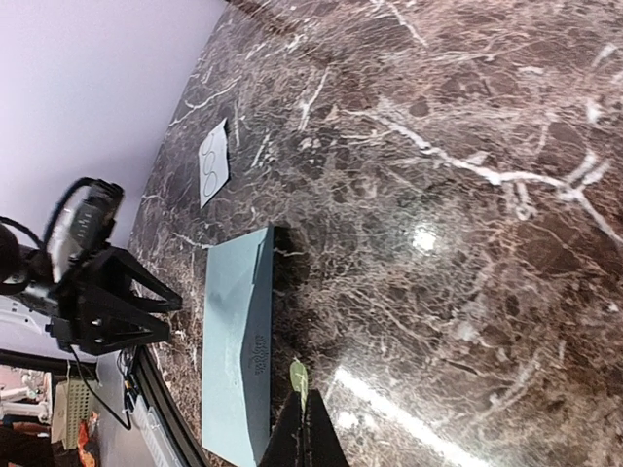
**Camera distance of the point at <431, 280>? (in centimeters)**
Estimated at 17.5 cm.

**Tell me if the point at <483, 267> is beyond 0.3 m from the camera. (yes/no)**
No.

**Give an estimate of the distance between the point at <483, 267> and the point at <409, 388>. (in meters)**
Close to 0.078 m.

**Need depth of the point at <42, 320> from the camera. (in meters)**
The camera is 0.407 m from the point at <42, 320>.

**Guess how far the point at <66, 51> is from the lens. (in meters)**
Depth: 0.502 m.

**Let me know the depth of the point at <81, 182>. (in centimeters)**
Roughly 20.7 cm.

